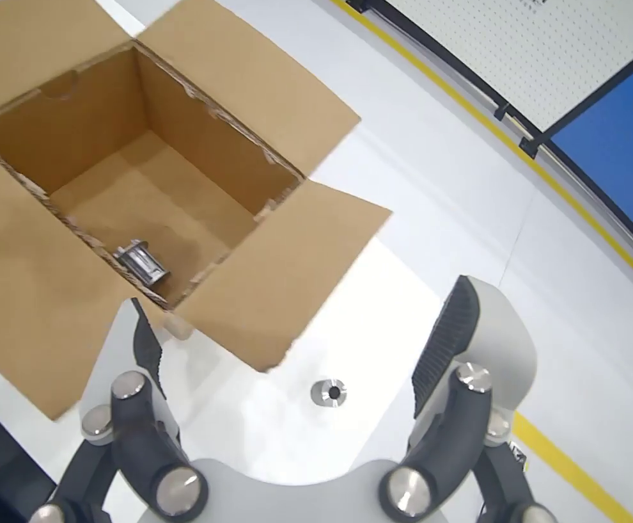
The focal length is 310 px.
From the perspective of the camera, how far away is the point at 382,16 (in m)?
2.103

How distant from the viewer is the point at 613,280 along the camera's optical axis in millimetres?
1852

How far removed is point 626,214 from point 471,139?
118.0cm

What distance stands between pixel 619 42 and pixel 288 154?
7.025 feet

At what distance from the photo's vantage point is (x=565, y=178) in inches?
82.90

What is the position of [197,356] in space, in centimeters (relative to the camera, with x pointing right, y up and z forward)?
(-17.3, -14.0, 43.3)

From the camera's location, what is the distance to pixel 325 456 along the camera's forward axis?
17.31 inches

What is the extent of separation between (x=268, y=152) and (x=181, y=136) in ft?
0.614

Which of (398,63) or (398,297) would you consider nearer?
(398,297)

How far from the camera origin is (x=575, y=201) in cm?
204.3

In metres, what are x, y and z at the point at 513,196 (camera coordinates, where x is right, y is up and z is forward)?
(1.135, 0.366, 1.821)

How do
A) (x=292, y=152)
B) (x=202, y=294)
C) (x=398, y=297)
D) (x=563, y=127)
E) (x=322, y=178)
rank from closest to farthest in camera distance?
(x=202, y=294)
(x=292, y=152)
(x=398, y=297)
(x=322, y=178)
(x=563, y=127)

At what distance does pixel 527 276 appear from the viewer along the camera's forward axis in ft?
5.262

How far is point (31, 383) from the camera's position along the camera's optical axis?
0.769ft

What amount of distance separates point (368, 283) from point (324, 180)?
0.933 metres

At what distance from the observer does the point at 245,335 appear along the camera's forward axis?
27.2 cm

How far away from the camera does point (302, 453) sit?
0.431 metres

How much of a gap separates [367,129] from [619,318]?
1.789 m

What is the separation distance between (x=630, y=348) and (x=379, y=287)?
6.652ft

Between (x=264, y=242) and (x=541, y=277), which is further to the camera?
(x=541, y=277)

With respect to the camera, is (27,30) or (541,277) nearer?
(27,30)

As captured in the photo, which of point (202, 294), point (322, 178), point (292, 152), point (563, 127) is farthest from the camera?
point (563, 127)

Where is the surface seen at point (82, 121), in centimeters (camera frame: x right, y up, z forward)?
(-33.2, 19.6, 41.8)
